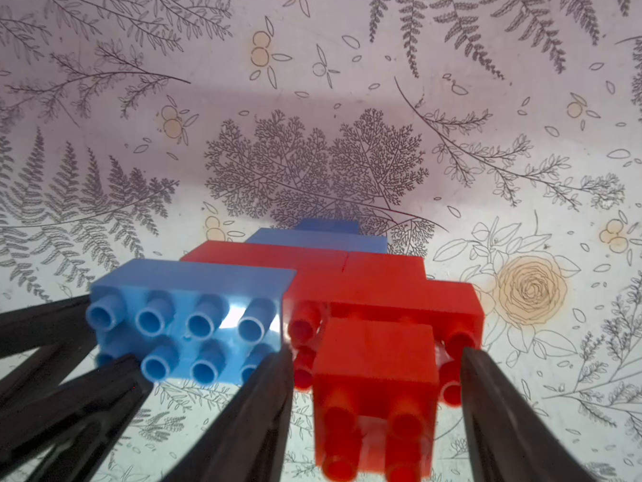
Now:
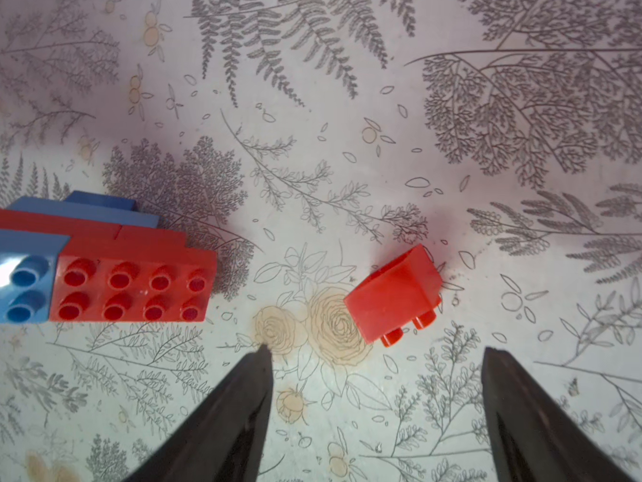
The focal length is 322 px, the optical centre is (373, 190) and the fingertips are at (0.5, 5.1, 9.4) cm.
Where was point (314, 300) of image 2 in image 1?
[504, 270]
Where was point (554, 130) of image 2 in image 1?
out of view
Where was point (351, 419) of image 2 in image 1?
[536, 369]
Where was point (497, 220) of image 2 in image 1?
out of view
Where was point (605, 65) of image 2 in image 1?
out of view
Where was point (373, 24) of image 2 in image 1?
out of view
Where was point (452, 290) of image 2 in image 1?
[641, 245]
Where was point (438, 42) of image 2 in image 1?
out of view
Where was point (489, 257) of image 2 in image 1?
out of view
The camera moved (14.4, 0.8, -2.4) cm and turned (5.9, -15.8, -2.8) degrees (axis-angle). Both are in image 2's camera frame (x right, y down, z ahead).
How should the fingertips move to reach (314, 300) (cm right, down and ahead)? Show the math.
In image 1: (504, 270)
Lens distortion: small
With the camera's turn undone = (504, 270) rotated by (-5.9, 15.8, 2.8) degrees = (626, 335)
Parallax in x = 626 - 314 = 312 px
Pixels from centre = 626 - 373 = 253 px
Depth = (focal length * move right - pixels from centre * move ahead) / parallax = (322 * 14.4 - 253 * (-2.4)) / 312 = (4636.8 - (-607.2)) / 312 = 5244 / 312 = 16.8 cm
Right of the camera ~ -3.1 cm
Down from the camera ~ 5.3 cm
From the fingertips = (right, down, depth) - fingertips = (-3.1, 5.3, 16.8) - (0.5, 5.1, 9.4) = (-3.6, 0.2, 7.4) cm
Between the fingers? no
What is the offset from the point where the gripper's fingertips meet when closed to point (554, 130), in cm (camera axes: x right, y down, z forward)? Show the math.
In image 1: out of view, so can't triangulate
Estimated depth ~ 12.8 cm
Right of the camera ~ 7.2 cm
Down from the camera ~ -2.2 cm
From the fingertips = (right, down, depth) - fingertips = (7.2, -2.2, 12.8) - (0.5, 5.1, 9.4) = (6.7, -7.3, 3.4) cm
Between the fingers? no
